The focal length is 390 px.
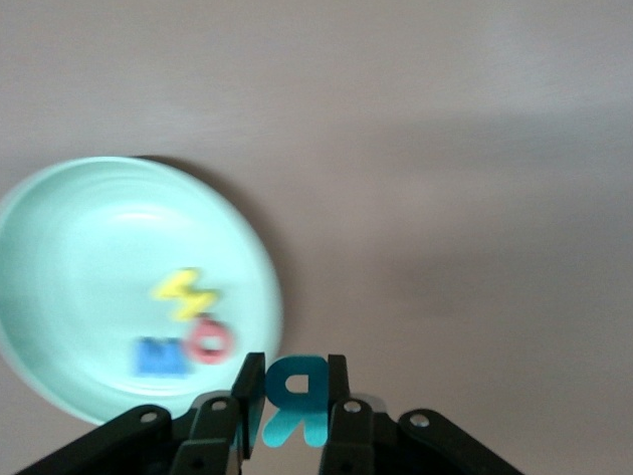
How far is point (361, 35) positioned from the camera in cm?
23.8

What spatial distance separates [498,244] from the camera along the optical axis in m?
0.264

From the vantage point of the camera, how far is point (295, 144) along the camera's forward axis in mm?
255

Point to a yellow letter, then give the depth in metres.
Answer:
(185,293), 0.274 metres

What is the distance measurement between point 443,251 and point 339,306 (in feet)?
0.271

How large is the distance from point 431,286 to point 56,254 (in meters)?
0.266

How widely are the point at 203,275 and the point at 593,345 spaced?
0.937ft

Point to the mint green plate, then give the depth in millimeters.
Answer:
(86,237), 272 millimeters

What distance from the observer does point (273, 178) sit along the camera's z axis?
0.854 ft

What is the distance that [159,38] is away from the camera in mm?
244

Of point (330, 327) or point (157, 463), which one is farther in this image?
point (330, 327)

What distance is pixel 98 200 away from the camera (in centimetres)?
26.3

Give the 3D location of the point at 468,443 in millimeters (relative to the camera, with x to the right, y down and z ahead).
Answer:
(39, 53, 99)

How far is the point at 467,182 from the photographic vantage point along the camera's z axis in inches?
10.05

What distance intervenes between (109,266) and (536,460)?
360 mm

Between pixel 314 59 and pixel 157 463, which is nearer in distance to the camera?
pixel 157 463

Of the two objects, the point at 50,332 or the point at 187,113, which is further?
the point at 50,332

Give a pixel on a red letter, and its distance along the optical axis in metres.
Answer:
(209,341), 0.285 metres

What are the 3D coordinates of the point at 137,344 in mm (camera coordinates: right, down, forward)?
(-134, 81, 291)

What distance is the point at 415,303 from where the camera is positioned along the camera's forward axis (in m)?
0.277
